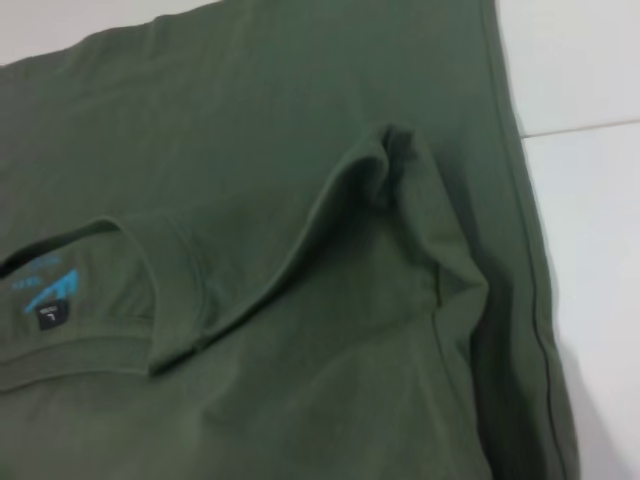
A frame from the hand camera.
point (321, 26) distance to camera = 40.9 cm
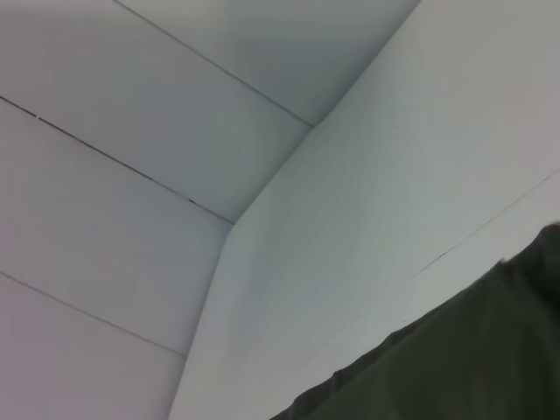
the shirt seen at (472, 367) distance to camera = 36.1 cm
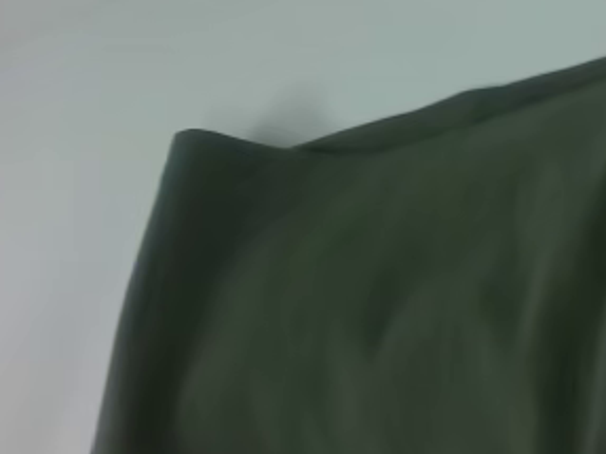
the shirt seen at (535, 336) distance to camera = 26.0 cm
